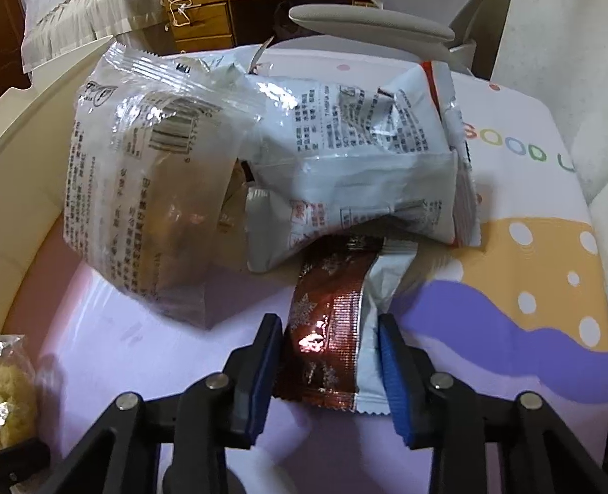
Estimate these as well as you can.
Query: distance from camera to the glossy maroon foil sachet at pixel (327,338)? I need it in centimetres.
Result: 11.1 cm
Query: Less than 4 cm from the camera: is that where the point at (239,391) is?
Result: no
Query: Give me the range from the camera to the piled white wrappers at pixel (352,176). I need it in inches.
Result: 4.5 in
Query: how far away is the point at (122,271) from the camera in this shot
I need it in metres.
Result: 0.117 m
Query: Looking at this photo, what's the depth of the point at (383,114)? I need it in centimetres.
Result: 11.7 cm
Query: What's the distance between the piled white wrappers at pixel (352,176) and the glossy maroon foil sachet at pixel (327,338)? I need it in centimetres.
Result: 6.2 cm
